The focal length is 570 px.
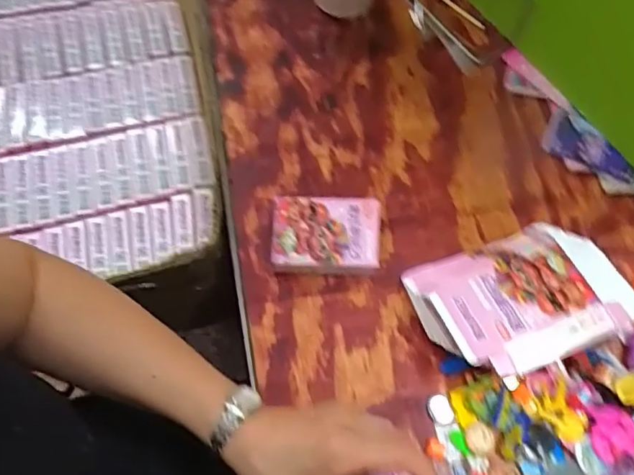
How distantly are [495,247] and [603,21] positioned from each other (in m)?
0.245

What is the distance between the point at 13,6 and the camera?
840 mm

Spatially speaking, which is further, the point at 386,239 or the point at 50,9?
the point at 50,9

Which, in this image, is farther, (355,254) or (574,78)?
(574,78)

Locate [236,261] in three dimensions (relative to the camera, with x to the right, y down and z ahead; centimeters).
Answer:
(-7.5, 2.3, 53.5)

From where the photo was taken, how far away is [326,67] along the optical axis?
63.0cm

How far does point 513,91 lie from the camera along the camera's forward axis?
0.591 metres

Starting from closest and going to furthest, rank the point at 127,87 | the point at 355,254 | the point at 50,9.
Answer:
the point at 355,254, the point at 127,87, the point at 50,9

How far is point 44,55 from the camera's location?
704 millimetres

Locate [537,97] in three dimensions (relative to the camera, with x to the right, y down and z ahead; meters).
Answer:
(0.227, -0.145, 0.589)

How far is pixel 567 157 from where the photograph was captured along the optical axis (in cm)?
56.1

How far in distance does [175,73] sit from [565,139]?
442 millimetres

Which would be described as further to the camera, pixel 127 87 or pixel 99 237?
pixel 127 87

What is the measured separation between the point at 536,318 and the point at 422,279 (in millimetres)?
102

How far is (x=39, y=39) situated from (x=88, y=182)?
0.732 feet

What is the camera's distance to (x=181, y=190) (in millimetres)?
614

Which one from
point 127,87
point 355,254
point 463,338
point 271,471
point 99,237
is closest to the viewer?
point 271,471

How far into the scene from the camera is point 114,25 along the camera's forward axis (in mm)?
728

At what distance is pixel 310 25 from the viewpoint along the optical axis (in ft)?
2.077

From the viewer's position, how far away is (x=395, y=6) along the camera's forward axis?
1.980 feet

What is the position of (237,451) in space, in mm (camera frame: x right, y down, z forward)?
(-52, 140, 376)

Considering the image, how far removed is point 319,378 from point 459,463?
0.129 meters

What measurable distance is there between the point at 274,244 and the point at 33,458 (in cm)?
25.6
